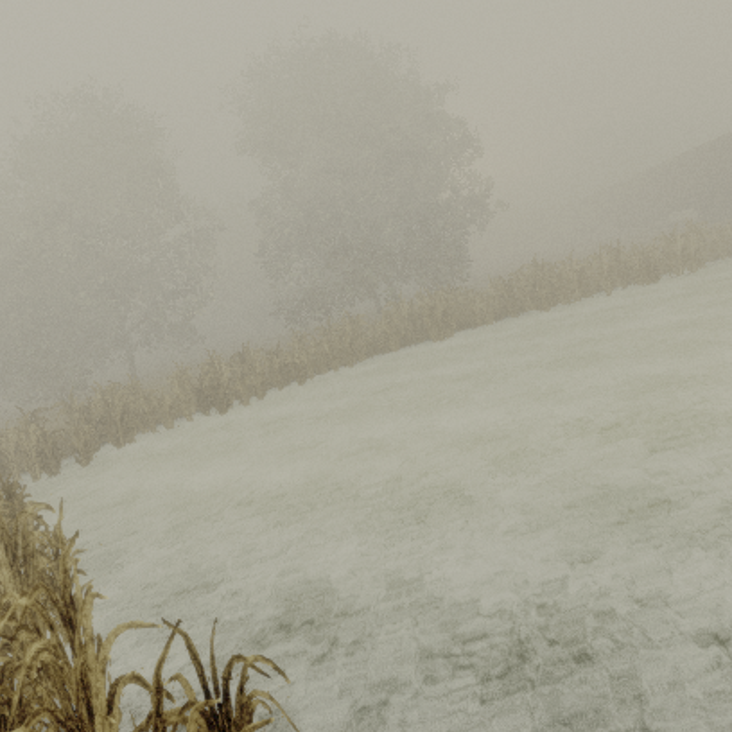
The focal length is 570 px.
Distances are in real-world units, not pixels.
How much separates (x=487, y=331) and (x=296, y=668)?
17970mm

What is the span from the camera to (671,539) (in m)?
5.85

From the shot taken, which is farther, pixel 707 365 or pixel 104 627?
pixel 707 365

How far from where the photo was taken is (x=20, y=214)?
31653mm

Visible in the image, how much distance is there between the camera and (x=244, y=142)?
112 feet

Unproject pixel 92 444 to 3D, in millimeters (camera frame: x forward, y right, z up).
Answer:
(16872, -8039, -2215)

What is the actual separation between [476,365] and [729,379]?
7.85m

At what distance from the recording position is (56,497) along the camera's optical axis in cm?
1393

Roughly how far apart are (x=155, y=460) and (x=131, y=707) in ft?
35.9

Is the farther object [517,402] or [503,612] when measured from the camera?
[517,402]

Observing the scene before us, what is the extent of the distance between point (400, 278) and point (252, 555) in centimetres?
2715

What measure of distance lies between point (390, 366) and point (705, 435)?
12.7m

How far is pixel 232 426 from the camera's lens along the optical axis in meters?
17.5

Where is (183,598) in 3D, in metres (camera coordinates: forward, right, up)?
(7.05, -2.16, -2.68)

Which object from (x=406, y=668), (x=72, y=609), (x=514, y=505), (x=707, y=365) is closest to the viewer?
(x=72, y=609)

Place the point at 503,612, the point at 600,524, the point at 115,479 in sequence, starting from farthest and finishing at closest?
the point at 115,479 > the point at 600,524 > the point at 503,612

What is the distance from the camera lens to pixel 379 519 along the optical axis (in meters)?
8.03

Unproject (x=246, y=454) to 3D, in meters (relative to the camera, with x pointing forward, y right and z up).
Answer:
(13.83, -2.85, -2.03)

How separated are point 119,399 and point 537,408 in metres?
12.5

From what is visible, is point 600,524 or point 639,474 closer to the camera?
point 600,524

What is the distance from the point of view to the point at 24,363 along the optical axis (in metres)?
31.2
